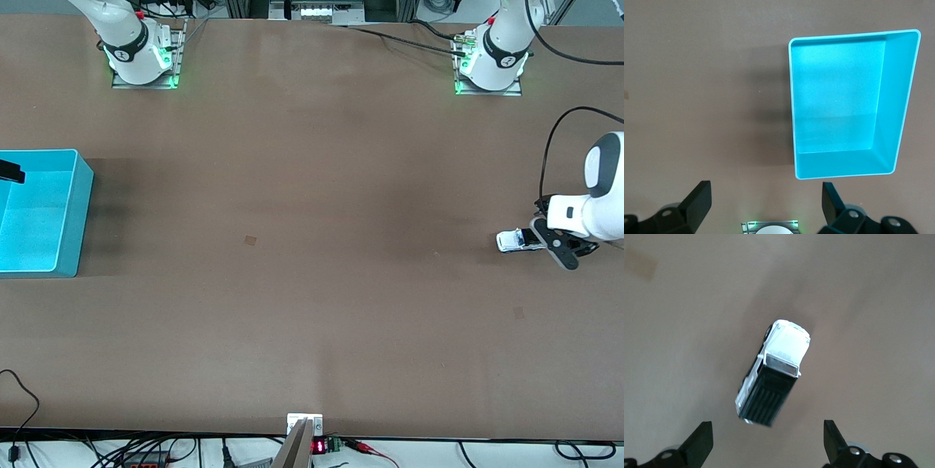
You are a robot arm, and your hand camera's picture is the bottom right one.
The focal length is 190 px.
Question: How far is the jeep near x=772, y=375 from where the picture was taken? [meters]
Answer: 0.209

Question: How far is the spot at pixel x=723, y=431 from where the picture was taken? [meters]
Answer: 0.272

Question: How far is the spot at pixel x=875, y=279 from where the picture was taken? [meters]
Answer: 0.243

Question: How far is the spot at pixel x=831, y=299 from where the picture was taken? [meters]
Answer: 0.242

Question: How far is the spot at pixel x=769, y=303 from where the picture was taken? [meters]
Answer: 0.231

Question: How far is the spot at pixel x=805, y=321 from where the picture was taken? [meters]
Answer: 0.245

